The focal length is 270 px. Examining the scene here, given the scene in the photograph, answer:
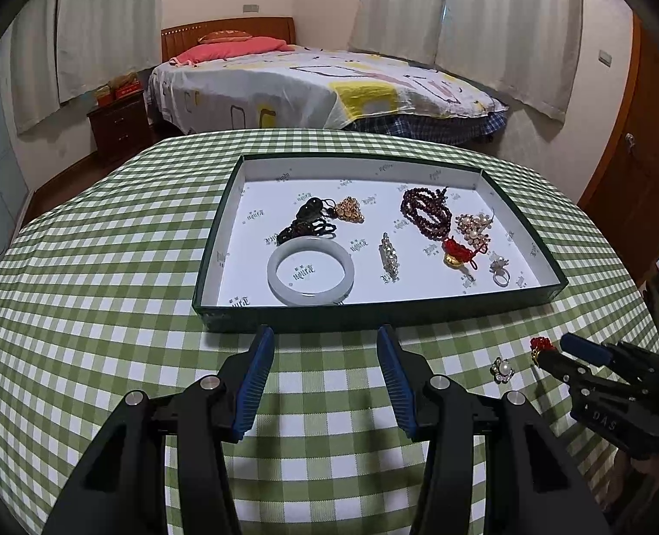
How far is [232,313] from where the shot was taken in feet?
0.507

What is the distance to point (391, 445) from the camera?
13.3 centimetres

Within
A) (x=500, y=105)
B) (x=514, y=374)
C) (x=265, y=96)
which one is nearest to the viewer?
(x=514, y=374)

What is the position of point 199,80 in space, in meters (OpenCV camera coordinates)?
(-0.555, -0.804, 0.833)

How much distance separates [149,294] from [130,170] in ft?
1.053

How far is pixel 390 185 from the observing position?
12.51 inches

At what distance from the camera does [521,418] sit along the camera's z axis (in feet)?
0.178

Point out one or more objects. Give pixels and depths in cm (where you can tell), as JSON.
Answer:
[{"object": "green-walled tray", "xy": [382, 313], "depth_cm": 17.1}, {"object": "pearl flower brooch", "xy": [502, 370], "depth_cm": 16.1}, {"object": "bed", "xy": [309, 87], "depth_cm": 48.8}, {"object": "round table", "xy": [110, 263], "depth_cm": 20.5}, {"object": "dark nightstand", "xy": [119, 126], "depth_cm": 125.5}, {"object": "ring", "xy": [500, 276]}]

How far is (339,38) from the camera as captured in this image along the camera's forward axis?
1.704 m

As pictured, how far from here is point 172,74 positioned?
1.072 metres

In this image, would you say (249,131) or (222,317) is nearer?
(222,317)

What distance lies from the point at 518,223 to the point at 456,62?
1678 mm

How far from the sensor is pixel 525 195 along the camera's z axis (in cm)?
37.2

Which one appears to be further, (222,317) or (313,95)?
(313,95)

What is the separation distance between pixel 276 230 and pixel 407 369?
0.192 meters

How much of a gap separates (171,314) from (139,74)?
7.677ft

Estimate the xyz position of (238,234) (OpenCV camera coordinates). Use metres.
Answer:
(-0.086, -0.031, 0.241)

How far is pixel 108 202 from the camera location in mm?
273
